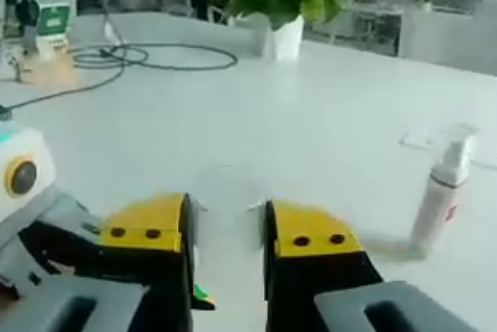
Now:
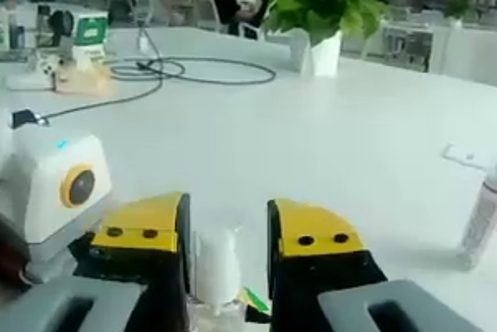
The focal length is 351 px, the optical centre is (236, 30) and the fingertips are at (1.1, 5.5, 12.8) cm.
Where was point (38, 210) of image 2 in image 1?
out of view
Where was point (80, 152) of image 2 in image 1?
[20, 144]
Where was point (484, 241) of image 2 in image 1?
[434, 232]
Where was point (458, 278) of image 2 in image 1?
[412, 267]
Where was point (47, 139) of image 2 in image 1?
out of view
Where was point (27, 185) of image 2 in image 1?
out of view
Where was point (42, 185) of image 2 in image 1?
out of view
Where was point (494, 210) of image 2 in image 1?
[442, 202]
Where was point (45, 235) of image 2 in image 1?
out of view
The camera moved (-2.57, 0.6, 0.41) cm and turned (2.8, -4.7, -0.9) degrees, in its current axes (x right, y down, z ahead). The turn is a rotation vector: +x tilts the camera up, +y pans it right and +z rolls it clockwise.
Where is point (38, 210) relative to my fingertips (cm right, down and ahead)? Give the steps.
Match in image 1: out of view, so can't triangulate
Depth ≈ 13.7 cm
Right of the camera ≈ -9.8 cm
Down from the camera ≈ 8.9 cm
Offset = (right, down, depth) − fingertips = (-9.8, 8.9, 13.7) − (1.1, 5.5, 12.8) = (-10.9, 3.4, 0.9) cm
Is that point where the fingertips would close? no
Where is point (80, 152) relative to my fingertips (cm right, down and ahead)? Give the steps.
Match in image 1: (20, 144)
Lens distortion: too large to triangulate
Depth ≈ 16.5 cm
Right of the camera ≈ -8.3 cm
Down from the camera ≈ 6.5 cm
Offset = (right, down, depth) − fingertips = (-8.3, 6.5, 16.5) − (1.1, 5.5, 12.8) = (-9.4, 1.0, 3.7) cm
Is that point where the fingertips would close? no
